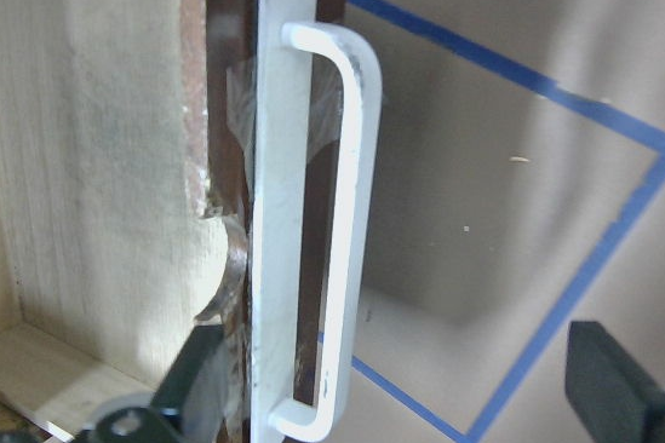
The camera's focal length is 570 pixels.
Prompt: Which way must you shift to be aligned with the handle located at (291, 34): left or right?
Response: left

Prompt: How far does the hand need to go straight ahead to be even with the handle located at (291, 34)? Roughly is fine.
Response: 3 cm

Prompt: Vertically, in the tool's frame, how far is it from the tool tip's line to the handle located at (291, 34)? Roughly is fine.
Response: up: 8 cm

